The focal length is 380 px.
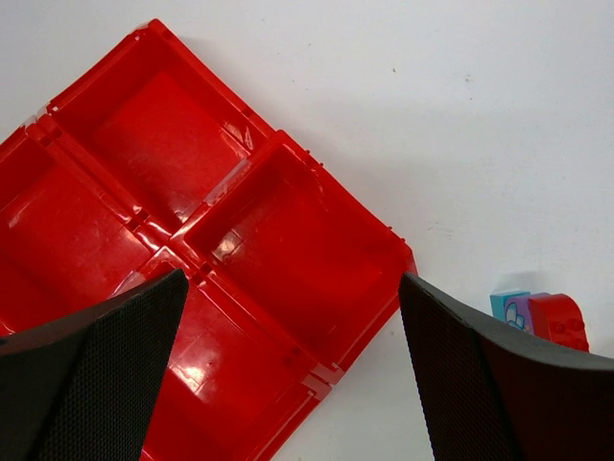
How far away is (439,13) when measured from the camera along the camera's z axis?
1.331 feet

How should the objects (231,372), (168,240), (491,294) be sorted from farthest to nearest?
1. (491,294)
2. (231,372)
3. (168,240)

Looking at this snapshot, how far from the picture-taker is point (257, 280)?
349 millimetres

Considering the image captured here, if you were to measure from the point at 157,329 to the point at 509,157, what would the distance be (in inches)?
15.56

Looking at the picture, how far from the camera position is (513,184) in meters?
0.391

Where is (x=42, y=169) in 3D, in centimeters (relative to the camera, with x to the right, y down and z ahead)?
(-23.9, -5.8, 33.7)

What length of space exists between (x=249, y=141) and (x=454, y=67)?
240 millimetres

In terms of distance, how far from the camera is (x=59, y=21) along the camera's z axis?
367mm

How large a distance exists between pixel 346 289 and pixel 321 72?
0.222 meters

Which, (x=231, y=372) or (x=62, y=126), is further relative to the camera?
(x=231, y=372)

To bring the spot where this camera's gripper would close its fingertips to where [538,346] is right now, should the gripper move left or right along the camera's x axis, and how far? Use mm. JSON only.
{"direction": "right", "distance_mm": 55}

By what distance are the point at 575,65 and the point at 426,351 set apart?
456 millimetres

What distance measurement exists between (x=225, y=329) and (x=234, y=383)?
0.048m

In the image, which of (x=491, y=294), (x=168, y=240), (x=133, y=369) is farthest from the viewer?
(x=491, y=294)

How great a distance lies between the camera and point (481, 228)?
38.2 centimetres

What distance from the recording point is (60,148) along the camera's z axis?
276 mm

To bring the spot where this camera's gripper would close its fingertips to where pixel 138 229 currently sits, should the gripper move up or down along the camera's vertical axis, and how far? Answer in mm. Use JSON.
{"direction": "up", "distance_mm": 21}

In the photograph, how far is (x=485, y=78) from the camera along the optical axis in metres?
0.402

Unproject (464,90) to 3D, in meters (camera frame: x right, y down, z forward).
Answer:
(0.170, -0.152, 0.398)

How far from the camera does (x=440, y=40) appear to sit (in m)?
0.402

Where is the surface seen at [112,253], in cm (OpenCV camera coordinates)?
(-17.7, 1.8, 34.2)

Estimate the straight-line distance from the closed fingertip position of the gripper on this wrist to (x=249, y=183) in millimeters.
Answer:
165

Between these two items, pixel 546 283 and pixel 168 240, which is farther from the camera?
pixel 546 283

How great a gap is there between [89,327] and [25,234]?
0.323m

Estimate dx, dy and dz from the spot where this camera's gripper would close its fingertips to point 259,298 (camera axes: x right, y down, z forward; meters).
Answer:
(-0.037, 0.042, 0.197)

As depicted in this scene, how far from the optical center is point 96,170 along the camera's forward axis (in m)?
0.277

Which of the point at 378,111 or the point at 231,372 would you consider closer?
the point at 231,372
